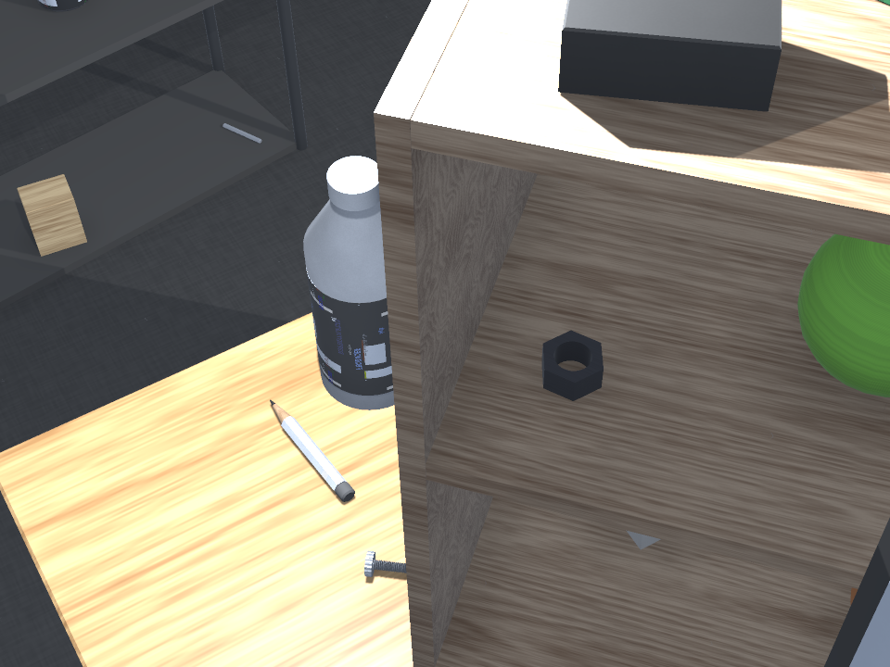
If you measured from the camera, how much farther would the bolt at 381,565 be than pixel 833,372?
7.5 inches
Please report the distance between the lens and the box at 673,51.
16.4 inches
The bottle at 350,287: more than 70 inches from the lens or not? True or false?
False
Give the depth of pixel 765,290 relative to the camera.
25.0 inches
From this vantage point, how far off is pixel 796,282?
25.1 inches
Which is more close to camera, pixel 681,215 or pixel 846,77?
Pixel 846,77
